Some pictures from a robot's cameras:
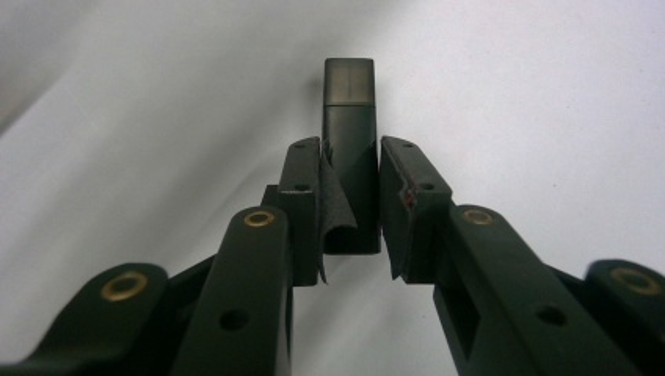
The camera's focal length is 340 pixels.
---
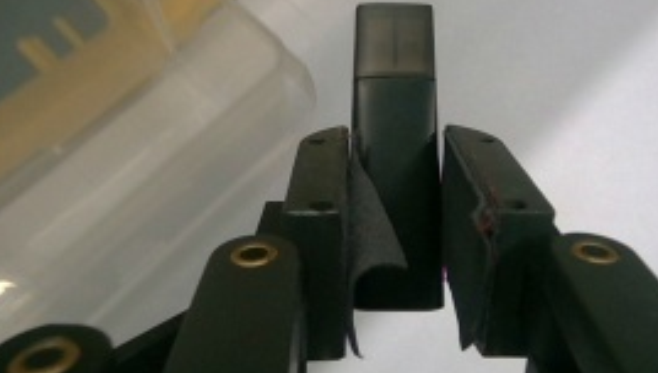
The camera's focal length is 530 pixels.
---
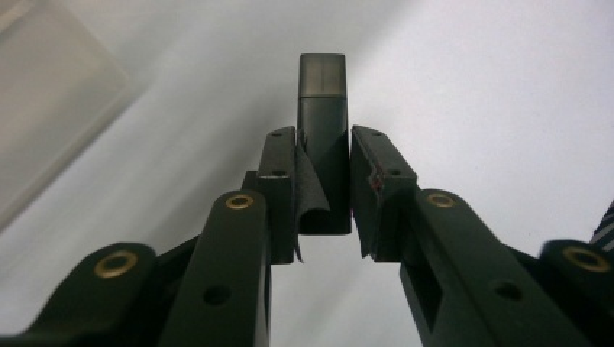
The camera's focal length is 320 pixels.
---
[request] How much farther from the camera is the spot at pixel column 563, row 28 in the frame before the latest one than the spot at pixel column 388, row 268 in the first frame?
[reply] 14.0 centimetres
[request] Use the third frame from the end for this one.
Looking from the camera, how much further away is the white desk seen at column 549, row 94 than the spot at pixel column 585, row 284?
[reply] 6.3 centimetres
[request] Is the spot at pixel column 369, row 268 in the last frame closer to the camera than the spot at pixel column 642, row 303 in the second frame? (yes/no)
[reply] no
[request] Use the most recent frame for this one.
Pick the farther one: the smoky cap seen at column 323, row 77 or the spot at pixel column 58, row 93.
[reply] the spot at pixel column 58, row 93
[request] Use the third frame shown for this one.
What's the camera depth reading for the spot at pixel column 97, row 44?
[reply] 15.9 centimetres
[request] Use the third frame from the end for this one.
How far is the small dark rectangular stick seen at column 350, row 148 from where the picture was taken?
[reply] 10.2 centimetres
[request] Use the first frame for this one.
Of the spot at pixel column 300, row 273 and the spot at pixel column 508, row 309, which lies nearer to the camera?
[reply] the spot at pixel column 508, row 309
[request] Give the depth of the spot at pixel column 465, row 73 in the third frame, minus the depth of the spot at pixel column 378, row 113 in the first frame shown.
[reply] 5.6 centimetres
